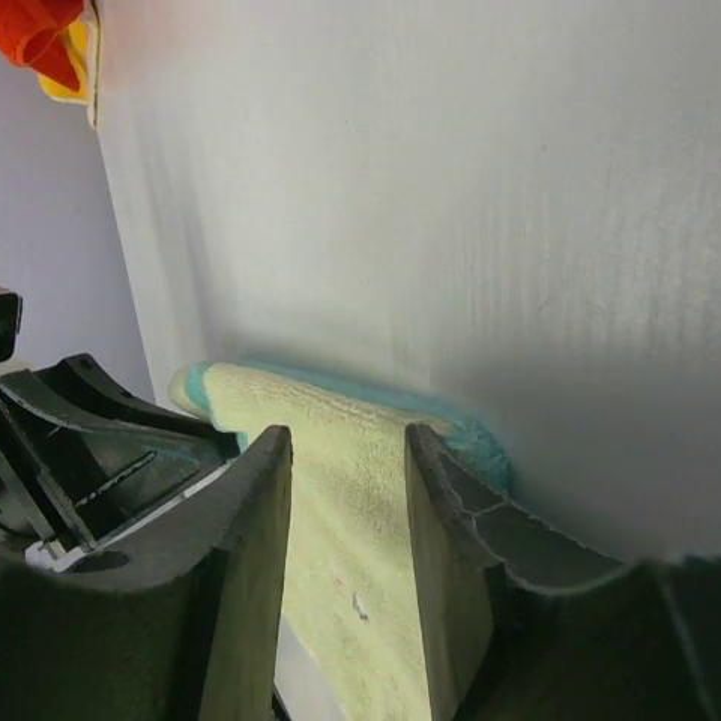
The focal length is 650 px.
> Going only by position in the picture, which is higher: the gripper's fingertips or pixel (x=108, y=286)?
pixel (x=108, y=286)
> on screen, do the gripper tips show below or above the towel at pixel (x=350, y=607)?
above
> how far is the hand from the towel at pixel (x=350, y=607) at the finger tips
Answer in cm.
8 centimetres
